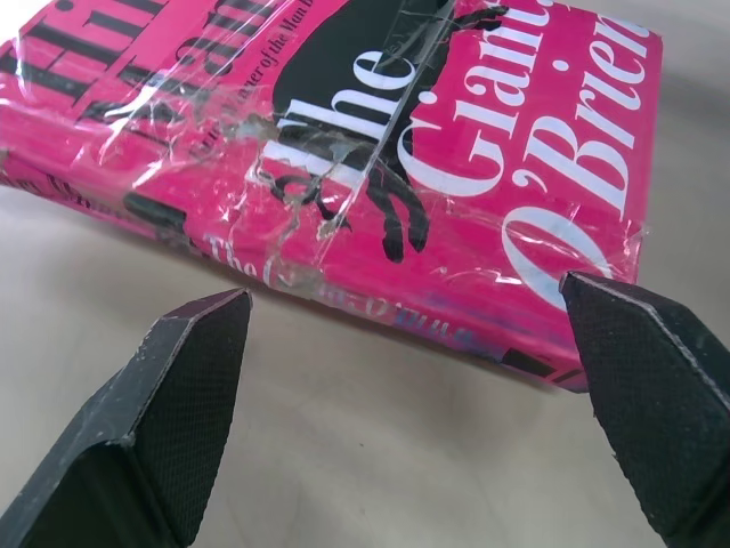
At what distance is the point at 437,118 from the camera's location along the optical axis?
14.2 centimetres

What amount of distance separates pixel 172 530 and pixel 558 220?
0.117m

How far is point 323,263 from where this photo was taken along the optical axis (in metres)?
0.117

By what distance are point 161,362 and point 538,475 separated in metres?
0.105

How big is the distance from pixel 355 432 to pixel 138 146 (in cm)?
10.2

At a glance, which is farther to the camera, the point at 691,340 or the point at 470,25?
the point at 470,25

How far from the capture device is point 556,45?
16.6 centimetres

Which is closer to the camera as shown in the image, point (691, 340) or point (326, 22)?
point (691, 340)

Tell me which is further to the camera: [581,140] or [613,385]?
[581,140]

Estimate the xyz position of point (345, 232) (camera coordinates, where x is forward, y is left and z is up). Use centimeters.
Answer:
(12.1, 0.5, 1.2)

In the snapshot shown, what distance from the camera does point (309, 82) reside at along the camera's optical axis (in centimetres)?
14.5

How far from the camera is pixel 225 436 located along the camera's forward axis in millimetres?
86

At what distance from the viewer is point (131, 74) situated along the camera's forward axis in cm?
13.6

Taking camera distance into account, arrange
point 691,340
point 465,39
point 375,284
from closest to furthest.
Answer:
point 691,340 < point 375,284 < point 465,39

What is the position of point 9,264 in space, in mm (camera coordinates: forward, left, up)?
(141, 113, 4)

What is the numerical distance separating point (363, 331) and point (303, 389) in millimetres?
26

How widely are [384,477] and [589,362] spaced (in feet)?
0.203

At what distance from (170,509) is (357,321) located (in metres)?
0.086

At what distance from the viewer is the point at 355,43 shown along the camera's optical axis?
0.155m

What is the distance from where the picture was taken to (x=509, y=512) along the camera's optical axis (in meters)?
0.117

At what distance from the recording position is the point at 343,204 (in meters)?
0.124

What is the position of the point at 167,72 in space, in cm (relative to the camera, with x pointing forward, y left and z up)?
(13.9, 6.2, 6.4)

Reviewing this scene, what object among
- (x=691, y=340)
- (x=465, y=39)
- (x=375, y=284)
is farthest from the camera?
(x=465, y=39)
